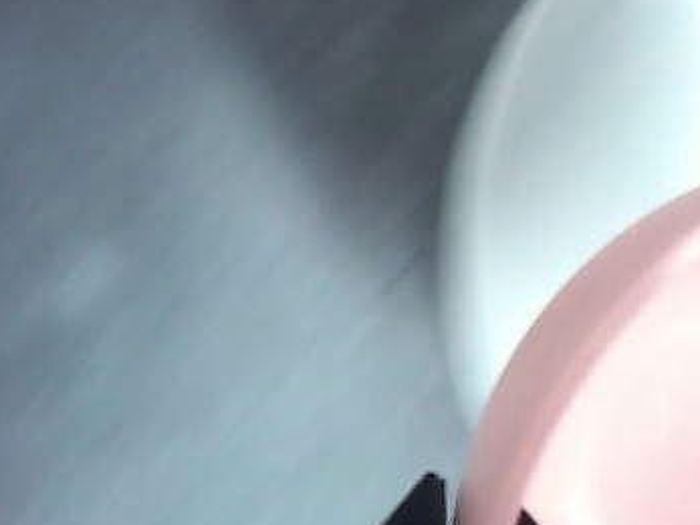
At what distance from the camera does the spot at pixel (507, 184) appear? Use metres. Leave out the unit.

0.239

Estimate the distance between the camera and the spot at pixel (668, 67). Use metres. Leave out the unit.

0.248

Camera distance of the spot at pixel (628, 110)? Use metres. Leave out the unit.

0.247

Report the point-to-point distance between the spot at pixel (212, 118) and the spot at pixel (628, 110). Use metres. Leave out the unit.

0.111

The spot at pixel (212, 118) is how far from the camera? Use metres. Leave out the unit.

0.238

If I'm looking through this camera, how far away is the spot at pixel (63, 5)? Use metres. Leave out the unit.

0.231

